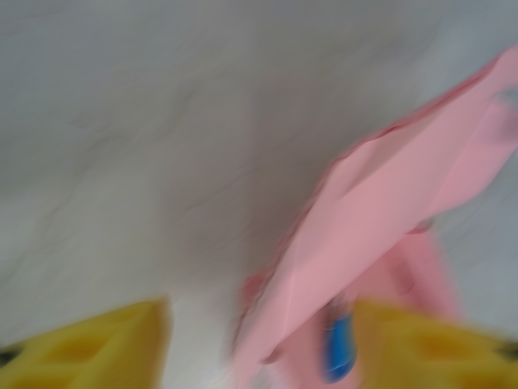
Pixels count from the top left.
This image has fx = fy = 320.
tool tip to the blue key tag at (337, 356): 0.16 m.
